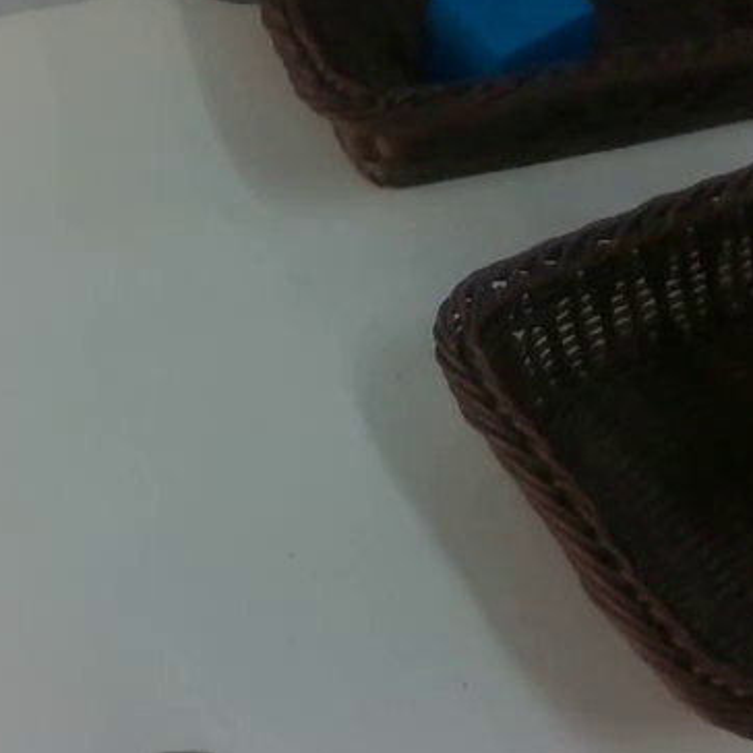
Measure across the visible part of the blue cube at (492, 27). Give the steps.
Real size ≈ 7.0 cm
Edge pixels: (425, 27), (594, 27)
Size in the image = 594 - 425 = 169 px
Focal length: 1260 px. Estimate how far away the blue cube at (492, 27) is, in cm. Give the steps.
Depth = focal length * real size / size in the image = 1260 * 7.0 / 169 = 52.2 cm
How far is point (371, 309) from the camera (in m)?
0.531
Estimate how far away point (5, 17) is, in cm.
63.1
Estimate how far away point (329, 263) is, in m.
0.544
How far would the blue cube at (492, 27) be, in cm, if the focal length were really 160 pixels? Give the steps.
Depth = focal length * real size / size in the image = 160 * 7.0 / 169 = 6.6 cm
